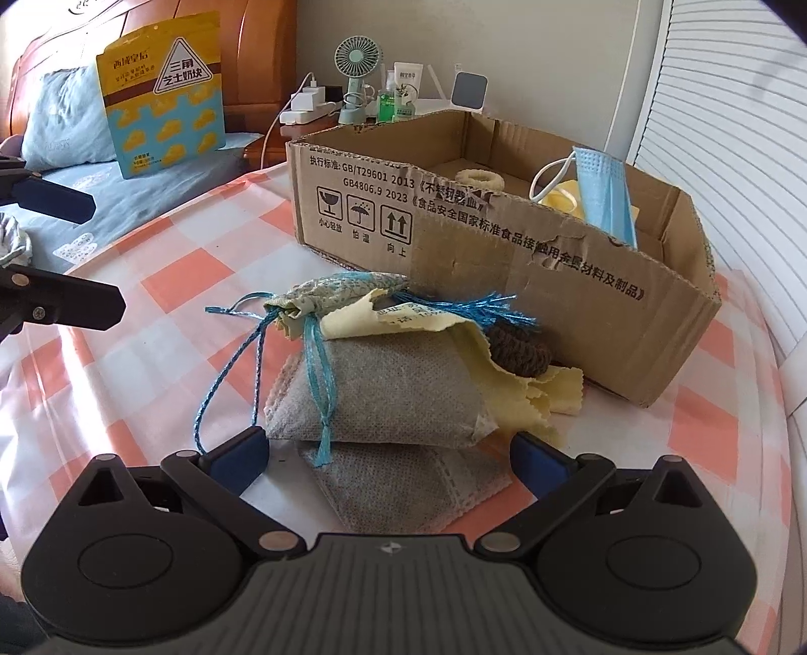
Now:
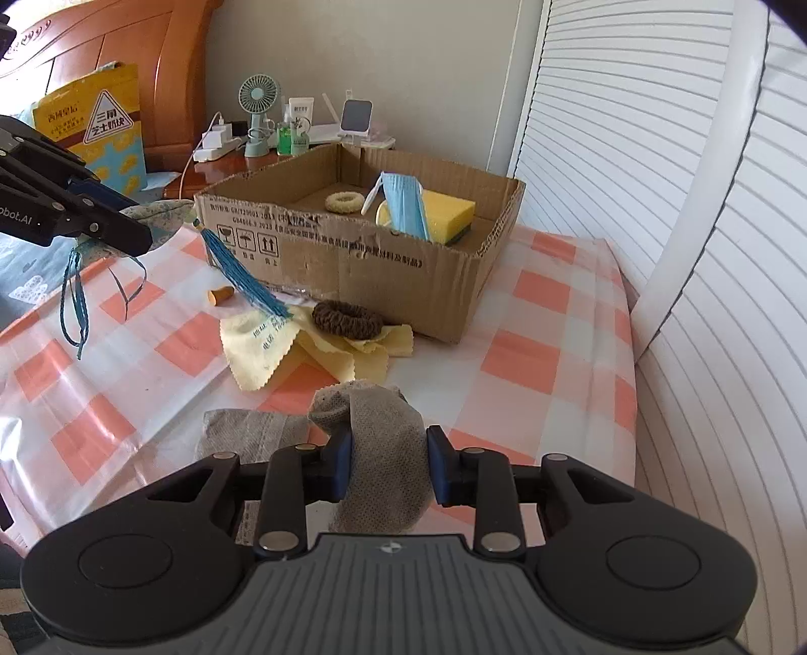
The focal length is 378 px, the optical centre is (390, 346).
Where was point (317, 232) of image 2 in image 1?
[485, 217]
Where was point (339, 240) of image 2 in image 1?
[520, 236]
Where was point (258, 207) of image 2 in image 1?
[389, 166]
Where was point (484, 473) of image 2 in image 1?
on the gripper
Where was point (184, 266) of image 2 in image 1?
[263, 239]
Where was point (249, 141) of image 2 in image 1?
[344, 107]
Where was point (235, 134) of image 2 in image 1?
[328, 98]
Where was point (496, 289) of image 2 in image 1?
hidden
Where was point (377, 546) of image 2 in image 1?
on the gripper
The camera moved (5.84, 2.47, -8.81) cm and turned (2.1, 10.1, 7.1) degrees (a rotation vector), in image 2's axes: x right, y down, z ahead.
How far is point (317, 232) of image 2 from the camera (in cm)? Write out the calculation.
Same point in image 1: (485, 217)
Lens distortion: too large to triangulate
Estimated depth ≈ 25.4 cm
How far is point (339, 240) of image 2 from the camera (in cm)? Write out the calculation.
Same point in image 1: (520, 236)
Lens distortion: too large to triangulate
Estimated depth ≈ 25.2 cm
